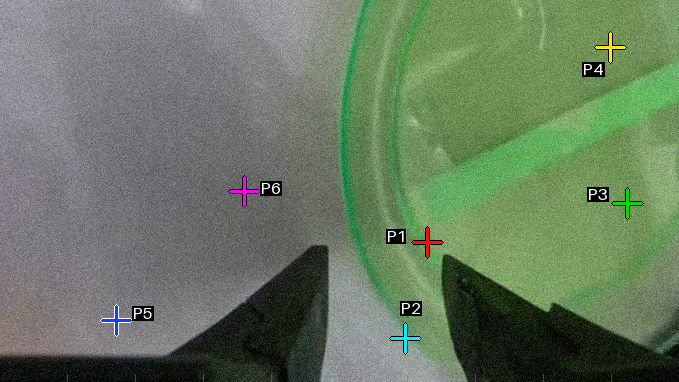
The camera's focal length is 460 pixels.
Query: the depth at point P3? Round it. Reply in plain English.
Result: About 16 cm from the camera.
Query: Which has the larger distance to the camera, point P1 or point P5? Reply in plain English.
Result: Point P1 is deeper.
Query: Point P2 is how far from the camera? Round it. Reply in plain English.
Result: 14 cm from the camera.
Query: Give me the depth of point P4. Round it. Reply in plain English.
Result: It's roughly 14 cm from the lens.
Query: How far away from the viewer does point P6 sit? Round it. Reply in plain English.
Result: 11 cm or so.
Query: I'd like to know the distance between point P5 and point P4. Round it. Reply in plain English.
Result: Roughly 16 cm.
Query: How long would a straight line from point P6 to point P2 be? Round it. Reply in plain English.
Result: Roughly 7 cm.
